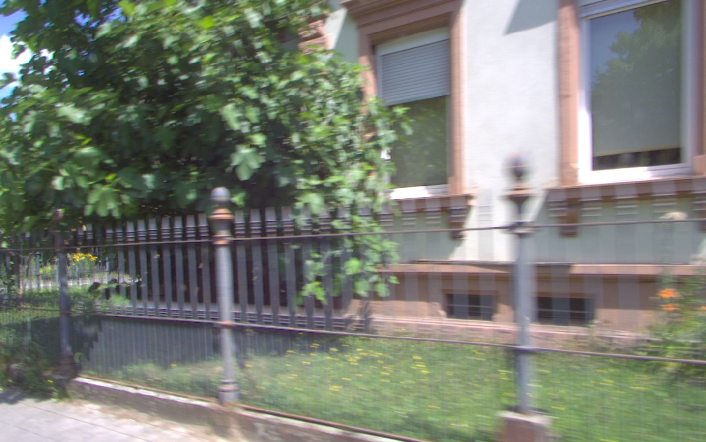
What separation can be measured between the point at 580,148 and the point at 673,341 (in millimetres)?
2044

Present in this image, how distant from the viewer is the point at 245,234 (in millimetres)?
3363

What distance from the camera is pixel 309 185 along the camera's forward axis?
15.5ft

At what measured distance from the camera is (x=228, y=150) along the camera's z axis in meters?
4.26

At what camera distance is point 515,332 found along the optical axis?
214 inches

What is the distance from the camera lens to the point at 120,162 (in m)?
4.46

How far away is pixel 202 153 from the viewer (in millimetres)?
4484

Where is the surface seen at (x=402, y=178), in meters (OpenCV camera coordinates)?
(0.68, -0.55, 6.71)

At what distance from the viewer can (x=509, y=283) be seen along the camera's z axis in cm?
555

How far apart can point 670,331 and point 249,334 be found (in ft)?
15.0

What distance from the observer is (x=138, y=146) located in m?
4.03

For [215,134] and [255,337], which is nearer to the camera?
[215,134]

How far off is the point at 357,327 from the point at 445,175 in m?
2.24

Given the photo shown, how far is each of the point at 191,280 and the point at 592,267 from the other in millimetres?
5814

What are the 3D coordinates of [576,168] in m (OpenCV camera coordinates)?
(2.35, -0.52, 5.26)

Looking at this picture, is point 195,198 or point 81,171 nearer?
point 81,171

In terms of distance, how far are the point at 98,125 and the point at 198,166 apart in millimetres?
1146

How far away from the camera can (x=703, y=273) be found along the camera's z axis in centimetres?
452

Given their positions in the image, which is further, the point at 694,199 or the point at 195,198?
the point at 694,199

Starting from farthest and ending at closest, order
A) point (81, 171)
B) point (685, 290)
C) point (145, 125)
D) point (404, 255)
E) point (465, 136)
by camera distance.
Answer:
point (404, 255) → point (465, 136) → point (685, 290) → point (145, 125) → point (81, 171)

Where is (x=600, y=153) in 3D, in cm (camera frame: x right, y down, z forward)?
(270, -70, 546)

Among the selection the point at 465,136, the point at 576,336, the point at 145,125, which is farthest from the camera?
the point at 465,136

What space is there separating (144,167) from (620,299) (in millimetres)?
4847
